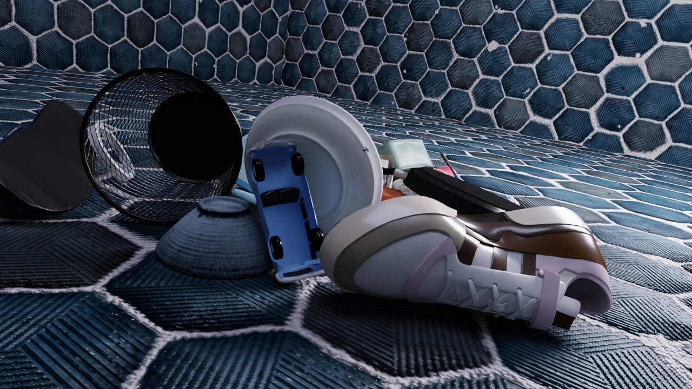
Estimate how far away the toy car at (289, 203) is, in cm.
51.9
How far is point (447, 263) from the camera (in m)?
0.413
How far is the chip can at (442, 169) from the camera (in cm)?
90.4
